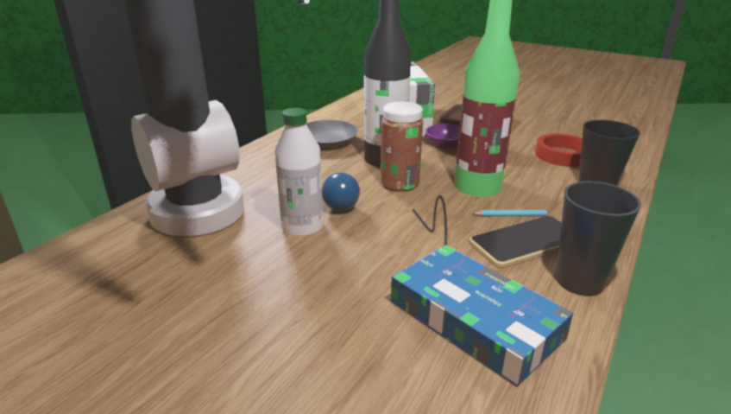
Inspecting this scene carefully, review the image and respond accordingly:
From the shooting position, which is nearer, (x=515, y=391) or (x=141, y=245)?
(x=515, y=391)

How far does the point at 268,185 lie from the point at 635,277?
1.879m

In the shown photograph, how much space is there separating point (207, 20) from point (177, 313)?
1.872 metres

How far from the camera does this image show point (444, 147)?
96.0cm

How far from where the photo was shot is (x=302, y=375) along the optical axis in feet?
1.620

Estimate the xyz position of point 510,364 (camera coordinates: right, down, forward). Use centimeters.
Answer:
(13.3, 14.4, 47.8)

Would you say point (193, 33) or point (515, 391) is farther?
point (193, 33)

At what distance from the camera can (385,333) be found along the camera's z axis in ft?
1.784

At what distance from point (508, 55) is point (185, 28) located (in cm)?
42.0

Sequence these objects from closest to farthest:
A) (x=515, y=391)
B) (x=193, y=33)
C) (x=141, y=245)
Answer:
1. (x=515, y=391)
2. (x=193, y=33)
3. (x=141, y=245)

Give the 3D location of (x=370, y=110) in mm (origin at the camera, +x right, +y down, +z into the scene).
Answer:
(9, -159, 857)

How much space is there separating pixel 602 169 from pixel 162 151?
0.628m

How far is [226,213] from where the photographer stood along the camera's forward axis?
27.99 inches

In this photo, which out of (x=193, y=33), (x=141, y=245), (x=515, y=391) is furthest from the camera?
(x=141, y=245)

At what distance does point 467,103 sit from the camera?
75.3 centimetres

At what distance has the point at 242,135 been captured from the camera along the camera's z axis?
98.90 inches

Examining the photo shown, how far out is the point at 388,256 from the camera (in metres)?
0.665

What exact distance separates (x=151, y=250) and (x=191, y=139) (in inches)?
6.04

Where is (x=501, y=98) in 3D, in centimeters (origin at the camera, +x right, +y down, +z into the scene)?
(19.1, -15.1, 72.9)

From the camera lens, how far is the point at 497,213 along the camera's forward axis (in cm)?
74.9

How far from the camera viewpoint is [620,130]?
0.815 meters

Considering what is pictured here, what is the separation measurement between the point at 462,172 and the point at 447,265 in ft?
0.837
